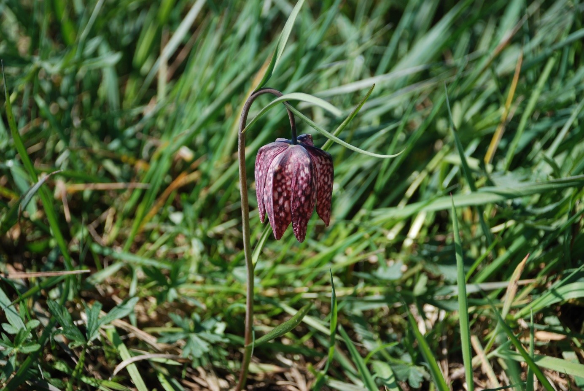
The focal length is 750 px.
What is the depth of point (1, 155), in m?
0.381
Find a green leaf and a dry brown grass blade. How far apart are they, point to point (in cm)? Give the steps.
Green leaf: pixel (334, 136), depth ~ 25.2 cm
Dry brown grass blade: pixel (504, 113), depth ~ 39.9 cm
Difference across the image ~ 10.2 cm
Depth difference = 39.9 - 25.2 = 14.7 cm
Straight-line distance = sqrt(difference across the image**2 + depth difference**2) = sqrt(10.2**2 + 14.7**2) = 17.9 cm
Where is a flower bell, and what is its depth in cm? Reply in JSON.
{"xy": [294, 184], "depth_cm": 27.0}
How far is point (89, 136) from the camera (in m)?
0.443
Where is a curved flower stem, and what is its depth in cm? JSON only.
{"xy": [247, 226], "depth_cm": 28.7}
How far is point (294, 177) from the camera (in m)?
0.269
